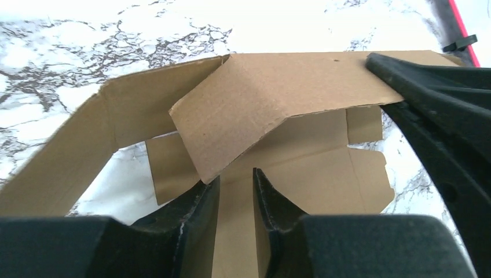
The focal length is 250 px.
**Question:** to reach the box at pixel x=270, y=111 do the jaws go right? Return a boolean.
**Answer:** True

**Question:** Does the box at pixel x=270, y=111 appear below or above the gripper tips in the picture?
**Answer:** Above

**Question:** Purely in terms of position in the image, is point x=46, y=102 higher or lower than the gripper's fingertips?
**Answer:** Higher

